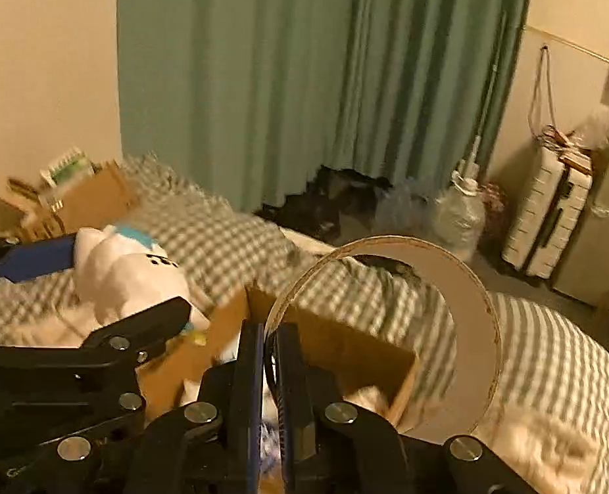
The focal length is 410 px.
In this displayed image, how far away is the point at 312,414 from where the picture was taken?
8.4 cm

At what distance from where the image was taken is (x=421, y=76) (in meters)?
2.057

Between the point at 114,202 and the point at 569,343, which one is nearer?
the point at 569,343

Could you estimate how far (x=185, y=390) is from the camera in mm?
414

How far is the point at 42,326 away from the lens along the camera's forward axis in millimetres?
413

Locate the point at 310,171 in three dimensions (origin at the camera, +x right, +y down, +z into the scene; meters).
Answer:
(0.035, -0.433, 2.297)

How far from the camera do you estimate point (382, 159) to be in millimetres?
2437

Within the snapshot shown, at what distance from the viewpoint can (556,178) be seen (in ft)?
5.065

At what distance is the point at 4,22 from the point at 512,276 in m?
2.176

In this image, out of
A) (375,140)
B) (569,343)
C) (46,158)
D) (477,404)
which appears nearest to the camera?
(477,404)

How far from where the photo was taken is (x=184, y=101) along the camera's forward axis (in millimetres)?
1165

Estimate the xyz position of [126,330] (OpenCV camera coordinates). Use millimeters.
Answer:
(-63, 31, 133)

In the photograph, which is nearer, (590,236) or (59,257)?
(59,257)

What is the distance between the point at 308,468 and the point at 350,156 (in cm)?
248.9

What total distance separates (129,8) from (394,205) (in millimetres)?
1492

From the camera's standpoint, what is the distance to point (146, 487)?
0.057 metres

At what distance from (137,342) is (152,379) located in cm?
28.3

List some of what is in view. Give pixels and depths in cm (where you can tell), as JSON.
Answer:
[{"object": "wide tape roll", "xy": [464, 331]}, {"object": "box", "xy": [373, 351], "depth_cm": 42.9}]
